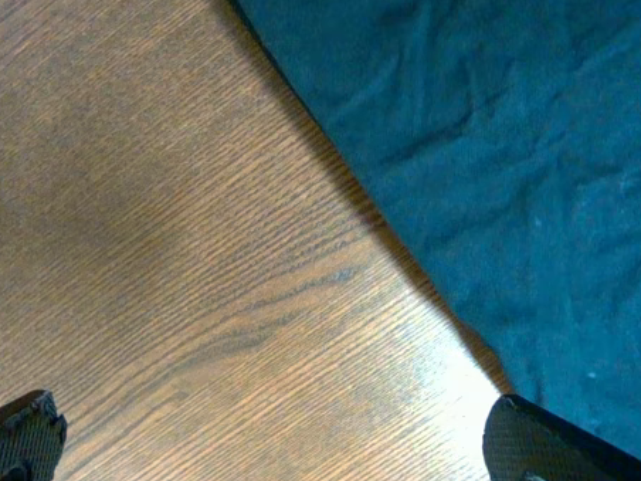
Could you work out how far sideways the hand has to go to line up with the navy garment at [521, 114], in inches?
Looks like 3.9 in right.
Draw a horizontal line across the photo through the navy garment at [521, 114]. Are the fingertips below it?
Yes.
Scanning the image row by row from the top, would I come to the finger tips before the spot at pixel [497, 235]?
No.
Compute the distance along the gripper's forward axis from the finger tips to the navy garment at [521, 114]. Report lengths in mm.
The navy garment at [521, 114] is 120 mm ahead.
